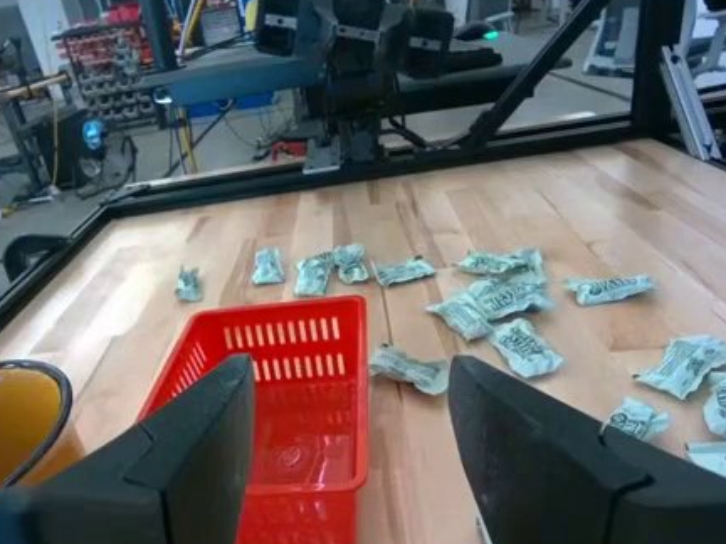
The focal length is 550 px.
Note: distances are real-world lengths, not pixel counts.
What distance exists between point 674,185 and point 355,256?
0.787 feet

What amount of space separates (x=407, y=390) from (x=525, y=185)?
0.24m

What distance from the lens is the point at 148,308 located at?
364mm

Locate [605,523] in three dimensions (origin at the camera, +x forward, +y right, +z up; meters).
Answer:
(0.063, 0.027, -0.028)

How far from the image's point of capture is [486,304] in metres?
0.33

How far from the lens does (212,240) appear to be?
43.5 centimetres

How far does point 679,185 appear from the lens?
420mm

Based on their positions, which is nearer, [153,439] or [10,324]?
[153,439]

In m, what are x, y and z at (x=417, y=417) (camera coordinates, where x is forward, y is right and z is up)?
(0.260, 0.025, -0.069)

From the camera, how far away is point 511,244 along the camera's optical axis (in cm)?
37.9

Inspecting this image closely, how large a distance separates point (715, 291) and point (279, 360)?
23.8 cm

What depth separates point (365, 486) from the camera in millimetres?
231

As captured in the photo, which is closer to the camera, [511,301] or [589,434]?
[589,434]

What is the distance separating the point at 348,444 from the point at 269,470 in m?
0.04

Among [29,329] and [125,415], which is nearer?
[125,415]

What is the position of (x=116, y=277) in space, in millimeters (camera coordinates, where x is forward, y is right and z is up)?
(402, -190, -4)

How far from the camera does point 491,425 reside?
89mm

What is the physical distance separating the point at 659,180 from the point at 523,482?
41.6 cm

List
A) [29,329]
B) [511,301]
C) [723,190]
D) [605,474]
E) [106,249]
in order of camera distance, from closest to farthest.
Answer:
[605,474], [511,301], [29,329], [723,190], [106,249]

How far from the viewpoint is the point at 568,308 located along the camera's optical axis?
0.32 meters

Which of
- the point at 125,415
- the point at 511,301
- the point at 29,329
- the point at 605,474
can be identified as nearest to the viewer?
the point at 605,474

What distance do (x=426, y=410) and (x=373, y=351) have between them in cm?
5.1

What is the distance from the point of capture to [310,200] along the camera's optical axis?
47.7cm
